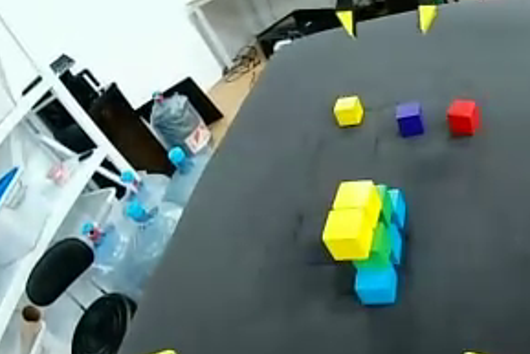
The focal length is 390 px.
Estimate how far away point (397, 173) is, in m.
0.451
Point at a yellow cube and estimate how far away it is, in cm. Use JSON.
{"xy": [349, 232], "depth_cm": 30.3}
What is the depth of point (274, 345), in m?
0.364
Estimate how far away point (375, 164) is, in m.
0.476
